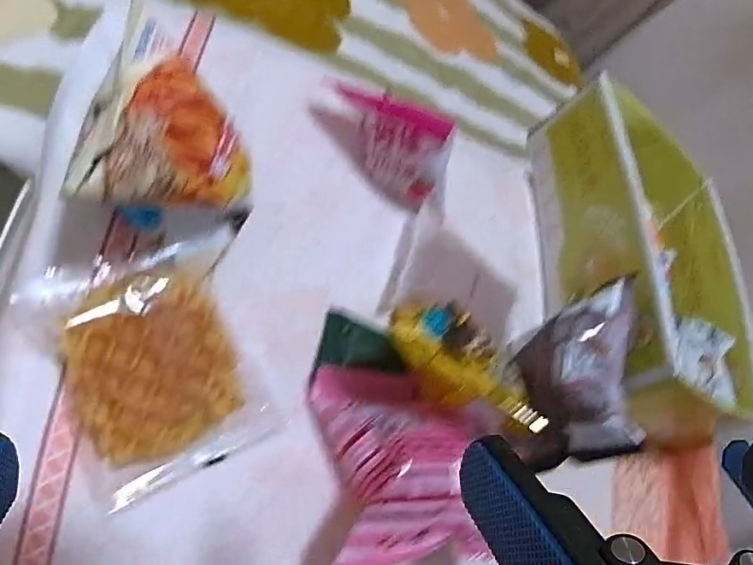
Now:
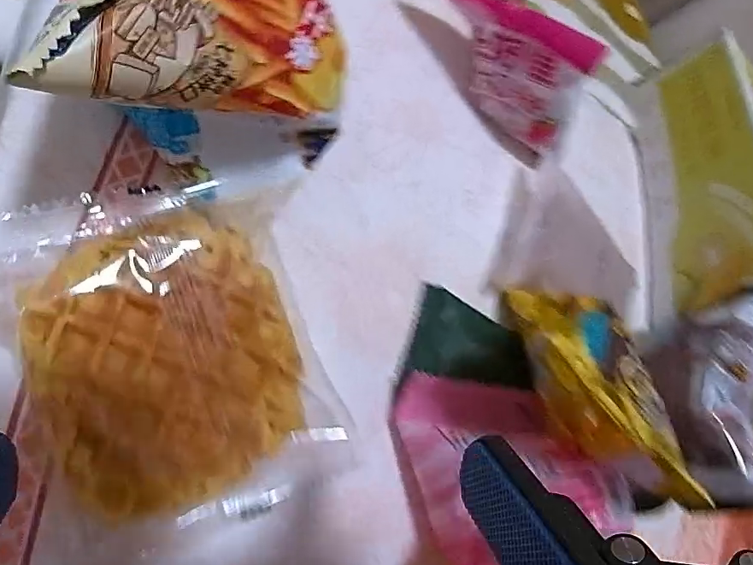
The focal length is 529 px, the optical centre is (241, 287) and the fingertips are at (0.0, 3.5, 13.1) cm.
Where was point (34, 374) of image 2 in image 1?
[73, 364]
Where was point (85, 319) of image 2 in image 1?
[101, 330]
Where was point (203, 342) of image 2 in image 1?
[172, 344]
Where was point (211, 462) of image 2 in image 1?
[180, 422]
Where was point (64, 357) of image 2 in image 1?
[89, 353]
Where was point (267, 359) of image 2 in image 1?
[212, 355]
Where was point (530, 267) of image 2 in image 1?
[410, 291]
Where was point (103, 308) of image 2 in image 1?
[112, 323]
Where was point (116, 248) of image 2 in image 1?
[117, 289]
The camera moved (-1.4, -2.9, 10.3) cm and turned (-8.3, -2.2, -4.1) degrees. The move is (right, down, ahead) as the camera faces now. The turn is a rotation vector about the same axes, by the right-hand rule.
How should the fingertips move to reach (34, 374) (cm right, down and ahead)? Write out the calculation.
In image 1: (73, 364)
Lens distortion: small
With the camera's turn undone = (73, 364) rotated by (8.3, 2.2, 4.1) degrees = (94, 275)
Parallax in y = 275 - 374 = -99 px
Pixels from centre = 275 - 287 = -12 px
Depth = (focal length · move down - pixels from centre · move ahead) / parallax = (529 · (-2.9) - (-12) · 10.3) / (-99) = (-1534.1 - (-123.6)) / (-99) = -1410.5 / (-99) = 14.2 cm
Right of the camera ≈ -5.9 cm
Down from the camera ≈ 2.5 cm
Offset = (right, down, depth) - fingertips = (-5.9, 2.5, 14.2) - (0.0, 3.5, 13.1) = (-5.9, -1.0, 1.1) cm
Would closing now pinch that exact spot? no
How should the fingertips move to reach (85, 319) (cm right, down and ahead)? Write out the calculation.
In image 1: (101, 330)
Lens distortion: small
With the camera's turn undone = (101, 330) rotated by (8.3, 2.2, 4.1) degrees = (123, 244)
Parallax in y = 244 - 319 = -75 px
Pixels from centre = 244 - 287 = -43 px
Depth = (focal length · move down - pixels from centre · move ahead) / parallax = (529 · (-2.9) - (-43) · 10.3) / (-75) = (-1534.1 - (-442.9)) / (-75) = -1091.2 / (-75) = 14.5 cm
Right of the camera = (x - centre x) · depth / focal length = (85 - 241) · 14.5 / 529 = -4.3 cm
Down from the camera = (y - centre y) · depth / focal length = (319 - 287) · 14.5 / 529 = 0.9 cm
Offset = (right, down, depth) - fingertips = (-4.3, 0.9, 14.5) - (0.0, 3.5, 13.1) = (-4.3, -2.6, 1.4) cm
Would closing now pinch that exact spot? no
